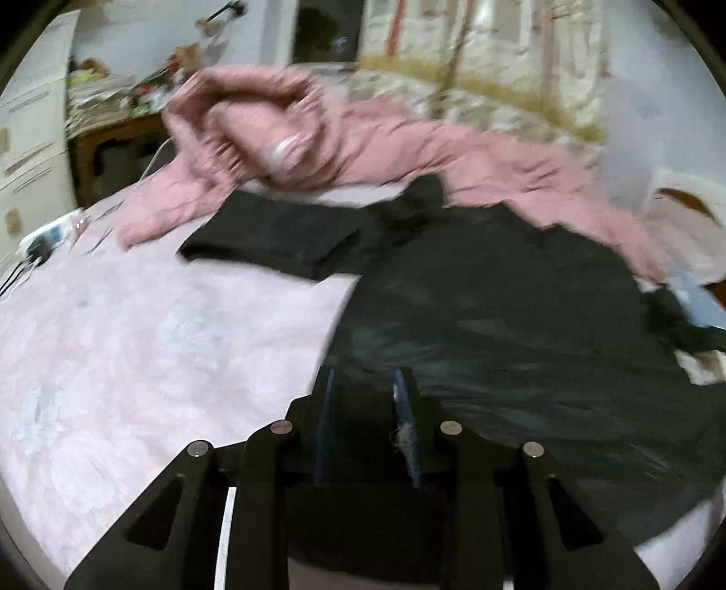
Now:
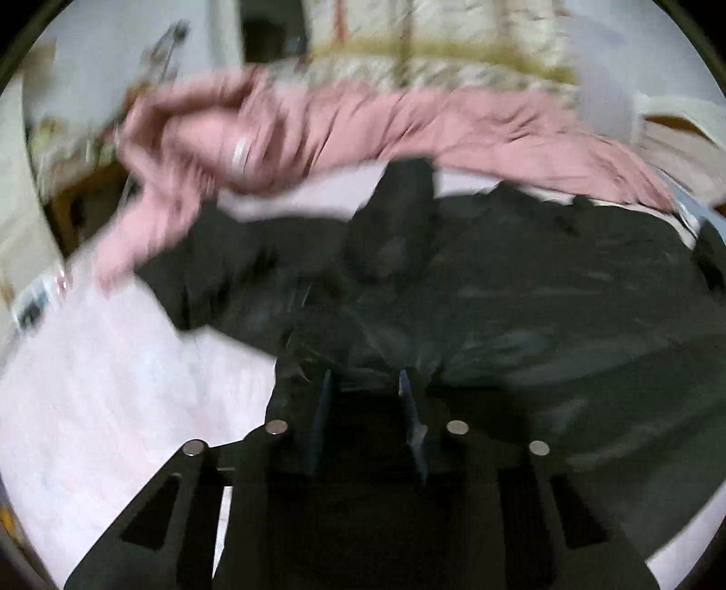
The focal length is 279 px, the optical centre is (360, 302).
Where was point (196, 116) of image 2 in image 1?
[245, 105]
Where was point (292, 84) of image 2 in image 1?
[335, 89]
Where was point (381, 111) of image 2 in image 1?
[415, 137]
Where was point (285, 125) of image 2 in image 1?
[325, 133]
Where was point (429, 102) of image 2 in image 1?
[460, 138]
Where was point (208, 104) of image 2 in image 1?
[260, 97]
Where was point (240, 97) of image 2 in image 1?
[290, 97]
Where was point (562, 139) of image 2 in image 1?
[576, 198]
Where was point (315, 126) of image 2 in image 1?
[351, 139]
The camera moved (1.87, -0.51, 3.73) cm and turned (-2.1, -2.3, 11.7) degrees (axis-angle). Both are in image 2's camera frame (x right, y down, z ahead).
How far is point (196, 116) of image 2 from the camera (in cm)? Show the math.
Same point in image 1: (245, 105)
Lens distortion: too large to triangulate
Depth by eye ≈ 32.0 cm
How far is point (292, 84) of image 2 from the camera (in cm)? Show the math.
Same point in image 1: (335, 89)
Lens distortion: too large to triangulate
Depth by eye ≈ 96.4 cm
